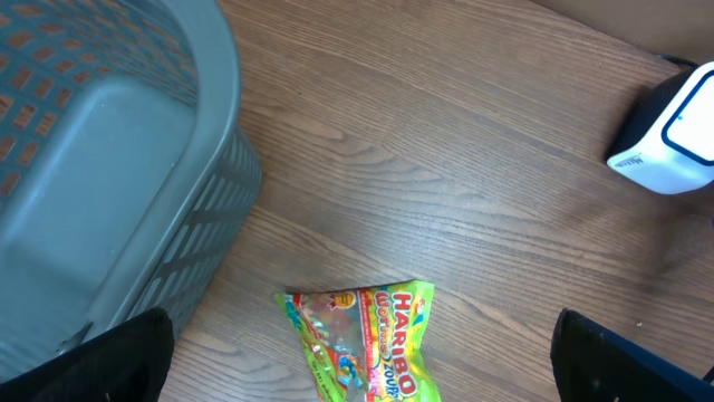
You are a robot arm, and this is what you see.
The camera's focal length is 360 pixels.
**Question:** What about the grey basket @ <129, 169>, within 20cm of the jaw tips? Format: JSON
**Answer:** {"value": false}

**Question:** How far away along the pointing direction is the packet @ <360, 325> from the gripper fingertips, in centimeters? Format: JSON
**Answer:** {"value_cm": 21.9}

